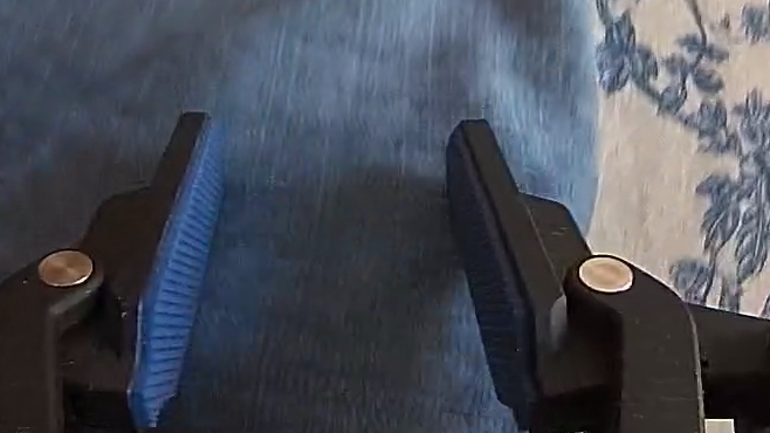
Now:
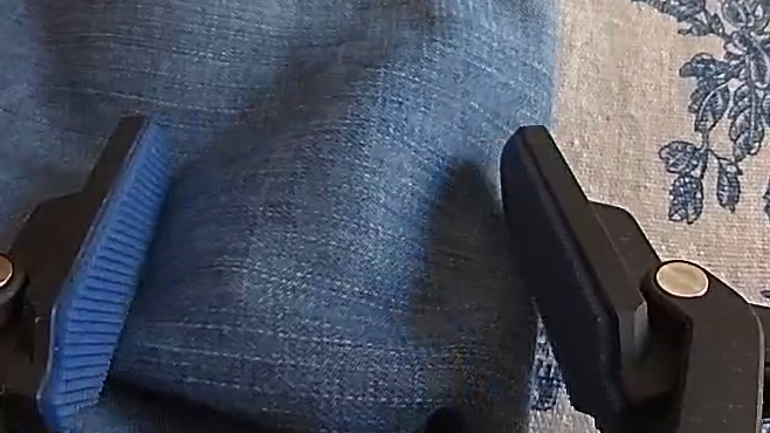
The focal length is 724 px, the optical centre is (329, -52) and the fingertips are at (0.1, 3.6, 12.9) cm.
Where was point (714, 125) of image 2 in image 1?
[722, 245]
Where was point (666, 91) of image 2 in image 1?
[681, 209]
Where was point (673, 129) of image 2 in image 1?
[684, 247]
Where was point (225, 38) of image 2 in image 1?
[279, 119]
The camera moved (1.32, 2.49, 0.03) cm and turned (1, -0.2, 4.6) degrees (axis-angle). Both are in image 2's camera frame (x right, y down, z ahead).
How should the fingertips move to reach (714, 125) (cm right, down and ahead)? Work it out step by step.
Same point in image 1: (722, 245)
Lens distortion: too large to triangulate
Estimated depth ≈ 13.5 cm
Right of the camera ≈ 8.2 cm
Down from the camera ≈ 3.8 cm
From the fingertips = (right, down, depth) − fingertips = (8.2, 3.8, 13.5) − (0.1, 3.6, 12.9) = (8.1, 0.2, 0.6) cm
If I closed now, would that point be between the fingertips? no
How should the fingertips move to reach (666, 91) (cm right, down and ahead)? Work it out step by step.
Same point in image 1: (681, 209)
Lens distortion: too large to triangulate
Estimated depth ≈ 14.3 cm
Right of the camera ≈ 7.3 cm
Down from the camera ≈ 3.1 cm
From the fingertips = (right, down, depth) − fingertips = (7.3, 3.1, 14.3) − (0.1, 3.6, 12.9) = (7.2, -0.5, 1.4) cm
If I closed now, would that point be between the fingertips? no
